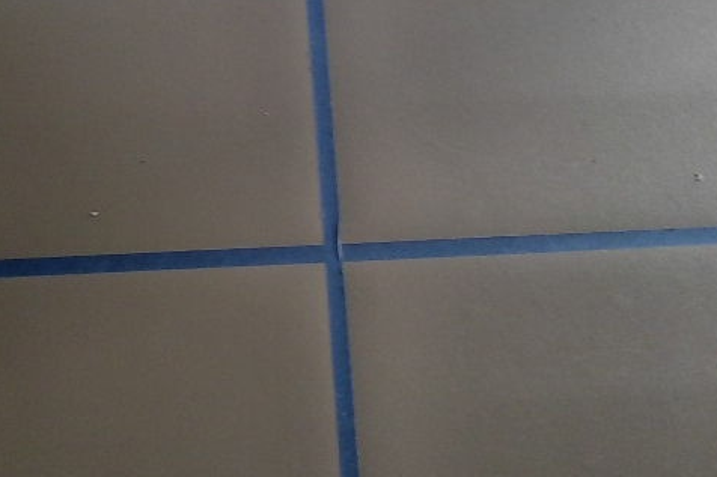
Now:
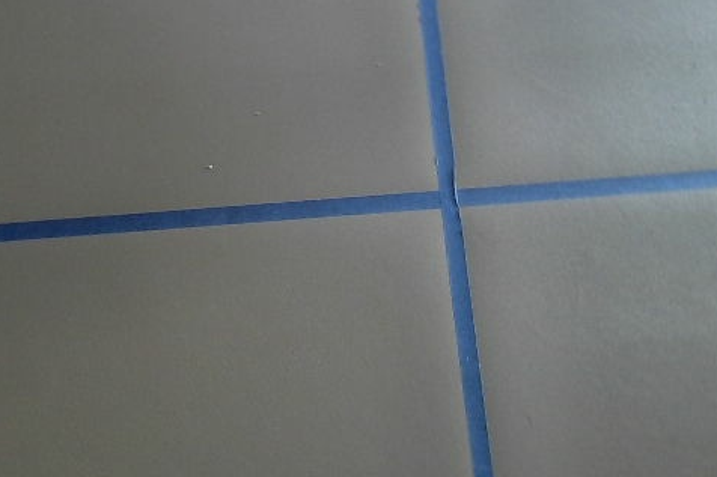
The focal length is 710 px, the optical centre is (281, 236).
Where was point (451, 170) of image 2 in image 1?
[335, 224]
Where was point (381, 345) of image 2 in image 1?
[257, 398]
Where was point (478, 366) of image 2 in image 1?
[352, 421]
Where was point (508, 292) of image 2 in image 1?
[386, 349]
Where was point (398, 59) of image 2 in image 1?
[288, 110]
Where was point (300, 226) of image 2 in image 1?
[182, 276]
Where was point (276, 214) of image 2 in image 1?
[158, 263]
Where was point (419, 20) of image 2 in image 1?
[311, 71]
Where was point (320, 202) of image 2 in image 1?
[203, 253]
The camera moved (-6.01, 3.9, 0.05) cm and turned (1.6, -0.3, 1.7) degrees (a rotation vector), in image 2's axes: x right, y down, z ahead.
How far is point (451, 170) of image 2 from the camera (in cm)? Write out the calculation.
In image 1: (335, 224)
Lens distortion: small
With the camera's turn undone = (335, 224) rotated by (-1.6, 0.3, -1.7) degrees = (339, 242)
Shift in x = 339 - 451 = -112 px
Pixels from centre = 339 - 281 = 58 px
Depth = (focal length * move right - pixels from centre * move ahead) / shift = (710 * (-6.01) - 58 * 0.05) / (-112) = (-4267.1 - 2.9) / (-112) = -4270 / (-112) = 38.1 cm
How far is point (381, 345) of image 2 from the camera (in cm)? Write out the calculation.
In image 1: (257, 398)
Lens distortion: small
With the camera's turn undone = (257, 398) rotated by (-1.6, 0.3, -1.7) degrees = (266, 420)
Shift in x = 266 - 381 = -115 px
Pixels from centre = 266 - 281 = -15 px
Depth = (focal length * move right - pixels from centre * move ahead) / shift = (710 * (-6.01) - (-15) * 0.05) / (-115) = (-4267.1 - (-0.75)) / (-115) = -4266.35 / (-115) = 37.1 cm
